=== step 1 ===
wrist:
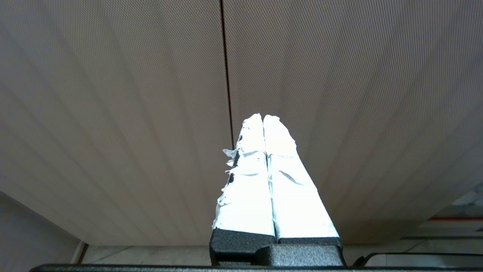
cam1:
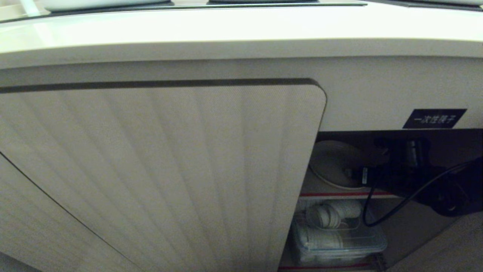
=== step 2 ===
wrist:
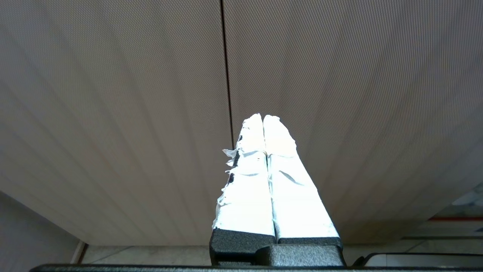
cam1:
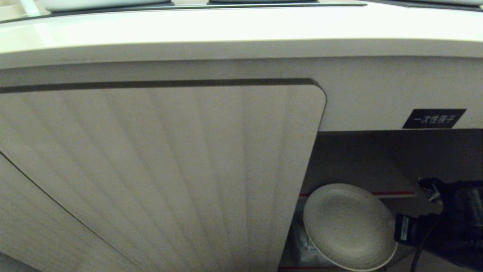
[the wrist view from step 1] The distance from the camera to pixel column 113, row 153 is 34.5 centimetres.
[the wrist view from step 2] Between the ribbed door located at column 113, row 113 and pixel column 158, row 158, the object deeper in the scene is pixel column 158, row 158.
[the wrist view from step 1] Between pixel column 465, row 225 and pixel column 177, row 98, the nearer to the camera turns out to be pixel column 177, row 98.
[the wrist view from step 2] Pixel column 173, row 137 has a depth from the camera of 31.9 centimetres.
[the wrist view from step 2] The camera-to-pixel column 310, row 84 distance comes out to 25.5 centimetres.
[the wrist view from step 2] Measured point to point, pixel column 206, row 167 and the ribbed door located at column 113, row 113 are 14.7 centimetres apart.
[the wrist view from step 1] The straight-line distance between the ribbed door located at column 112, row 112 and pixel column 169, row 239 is 44.6 centimetres.
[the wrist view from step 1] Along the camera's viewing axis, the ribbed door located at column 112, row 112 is 28.6 centimetres out.
